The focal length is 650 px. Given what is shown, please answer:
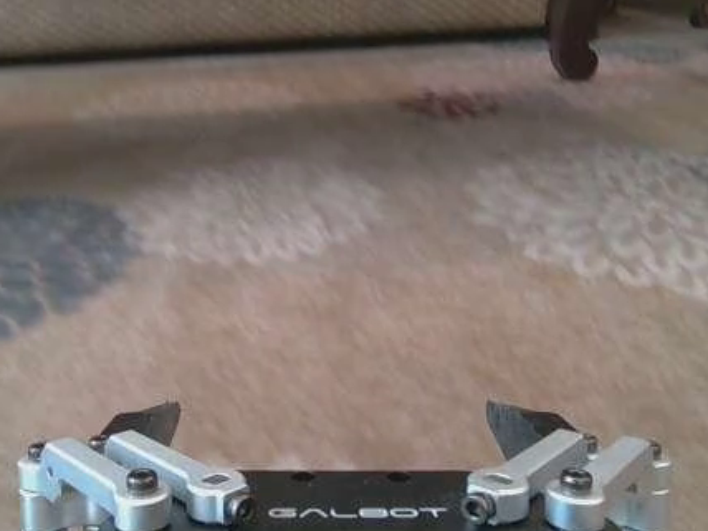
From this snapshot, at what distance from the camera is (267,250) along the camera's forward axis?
0.718 metres

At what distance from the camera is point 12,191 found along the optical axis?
0.882 m

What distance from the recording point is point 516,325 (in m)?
0.592

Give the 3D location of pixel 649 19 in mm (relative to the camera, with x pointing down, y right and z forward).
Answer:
(-796, 948, 2155)

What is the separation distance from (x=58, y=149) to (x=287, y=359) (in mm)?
722

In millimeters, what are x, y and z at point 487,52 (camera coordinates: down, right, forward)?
(-553, 342, 1705)

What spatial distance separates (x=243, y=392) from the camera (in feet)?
1.658

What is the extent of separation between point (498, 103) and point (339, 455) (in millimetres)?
971

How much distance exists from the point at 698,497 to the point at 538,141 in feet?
2.369

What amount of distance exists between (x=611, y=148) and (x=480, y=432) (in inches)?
27.50

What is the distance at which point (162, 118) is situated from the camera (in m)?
1.206

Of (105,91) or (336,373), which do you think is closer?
(336,373)

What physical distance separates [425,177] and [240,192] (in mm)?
258

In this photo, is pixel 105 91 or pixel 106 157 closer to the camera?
pixel 106 157

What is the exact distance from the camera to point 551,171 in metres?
0.937

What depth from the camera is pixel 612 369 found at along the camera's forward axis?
537 millimetres

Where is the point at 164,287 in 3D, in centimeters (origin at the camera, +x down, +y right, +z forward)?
(2.2, -19.4, 65.0)

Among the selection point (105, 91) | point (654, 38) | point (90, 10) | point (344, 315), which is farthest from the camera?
point (654, 38)

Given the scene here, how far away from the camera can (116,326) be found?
585 mm

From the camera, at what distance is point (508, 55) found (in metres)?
1.677

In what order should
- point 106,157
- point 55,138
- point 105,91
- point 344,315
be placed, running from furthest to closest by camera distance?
point 105,91 > point 55,138 > point 106,157 > point 344,315

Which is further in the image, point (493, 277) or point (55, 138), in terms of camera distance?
point (55, 138)

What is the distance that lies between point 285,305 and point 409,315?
118 millimetres
